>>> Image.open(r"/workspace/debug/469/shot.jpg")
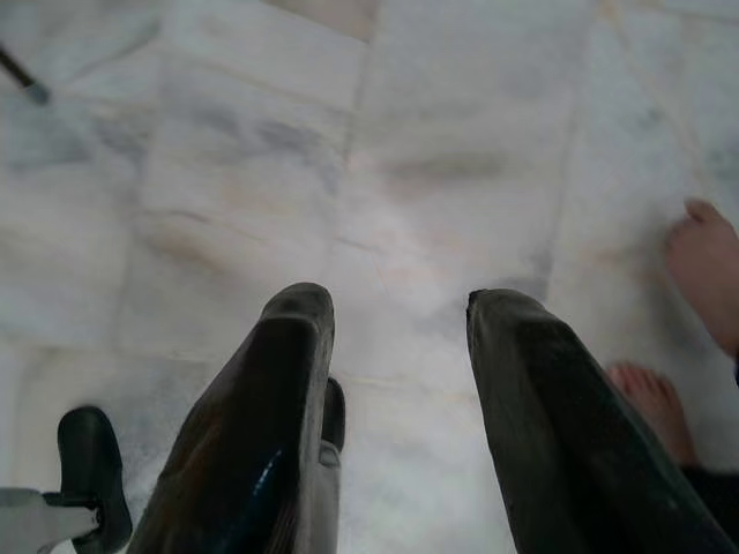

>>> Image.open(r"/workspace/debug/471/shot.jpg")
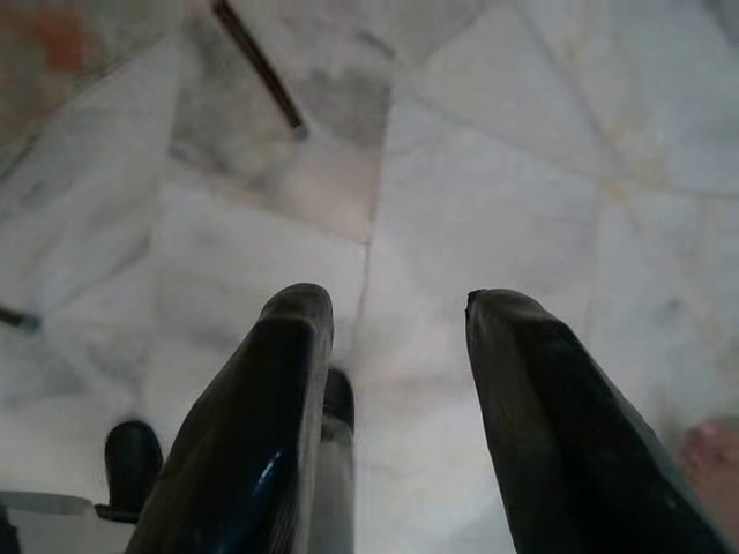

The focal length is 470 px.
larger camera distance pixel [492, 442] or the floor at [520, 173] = the floor at [520, 173]
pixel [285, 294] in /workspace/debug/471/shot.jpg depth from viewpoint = 86 millimeters
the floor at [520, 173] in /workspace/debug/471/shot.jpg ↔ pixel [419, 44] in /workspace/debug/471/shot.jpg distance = 242 millimeters
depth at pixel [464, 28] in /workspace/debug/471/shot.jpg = 689 millimeters
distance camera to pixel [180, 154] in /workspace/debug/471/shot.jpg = 666 millimeters
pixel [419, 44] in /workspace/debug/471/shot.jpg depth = 685 millimeters
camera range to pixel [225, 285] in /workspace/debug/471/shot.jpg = 650 millimeters
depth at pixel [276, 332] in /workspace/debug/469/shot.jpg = 70 millimeters
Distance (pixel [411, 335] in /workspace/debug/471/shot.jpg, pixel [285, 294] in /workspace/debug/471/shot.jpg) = 576 millimeters
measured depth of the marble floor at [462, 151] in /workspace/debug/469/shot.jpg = 681 millimeters
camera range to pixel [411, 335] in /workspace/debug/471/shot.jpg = 651 millimeters
